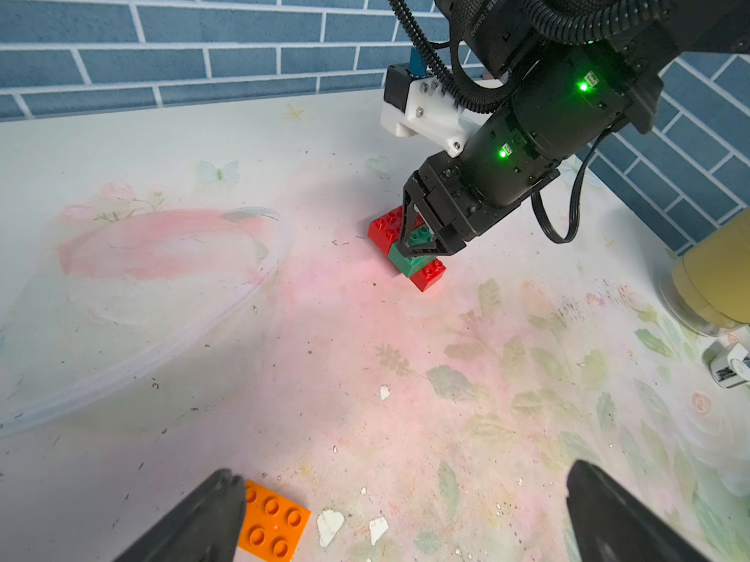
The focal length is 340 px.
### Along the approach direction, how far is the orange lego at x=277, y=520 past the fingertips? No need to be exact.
Around 7 cm

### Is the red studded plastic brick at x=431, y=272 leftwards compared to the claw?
Nope

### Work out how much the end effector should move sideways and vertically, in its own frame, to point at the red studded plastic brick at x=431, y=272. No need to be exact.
3 cm right, 7 cm down

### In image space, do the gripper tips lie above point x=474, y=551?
Yep

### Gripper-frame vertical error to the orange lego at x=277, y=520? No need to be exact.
14 cm down

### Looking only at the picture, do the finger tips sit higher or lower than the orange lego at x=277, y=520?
Higher

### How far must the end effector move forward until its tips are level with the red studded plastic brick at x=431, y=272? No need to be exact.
Around 26 cm

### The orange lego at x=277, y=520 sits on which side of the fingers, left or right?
Left

